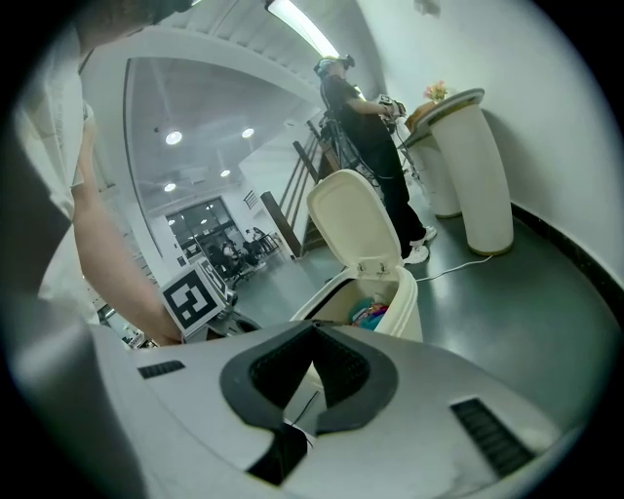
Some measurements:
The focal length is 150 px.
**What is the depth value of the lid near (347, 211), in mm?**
Approximately 324 millimeters.

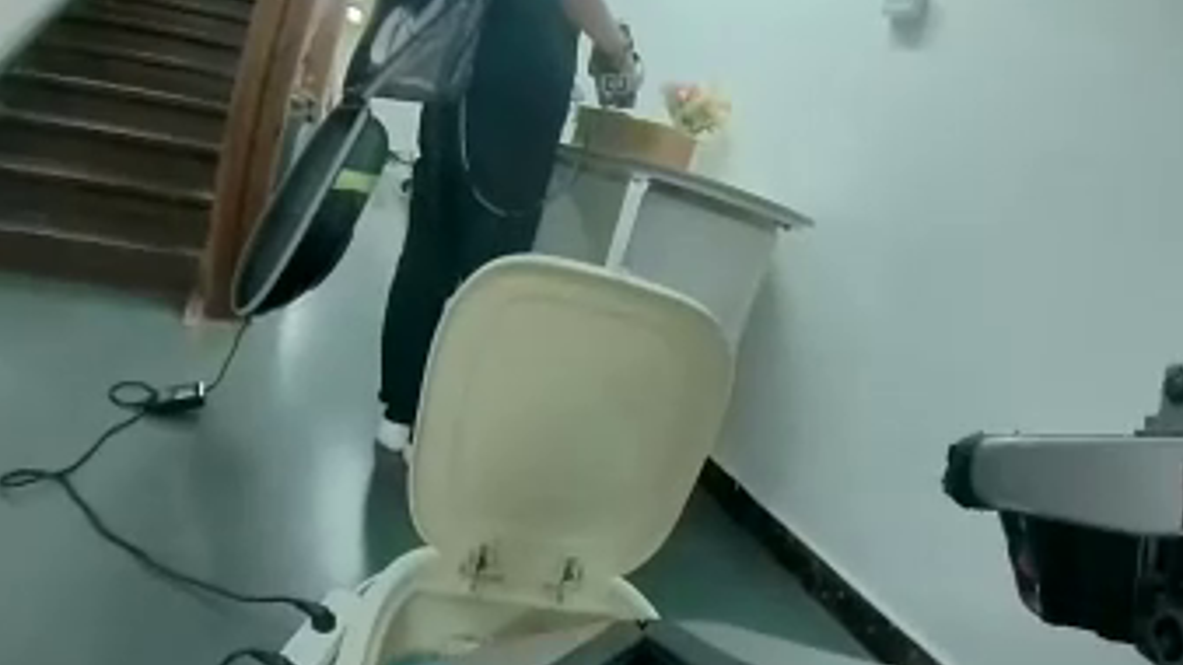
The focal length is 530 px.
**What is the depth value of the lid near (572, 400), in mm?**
Approximately 338 millimeters.

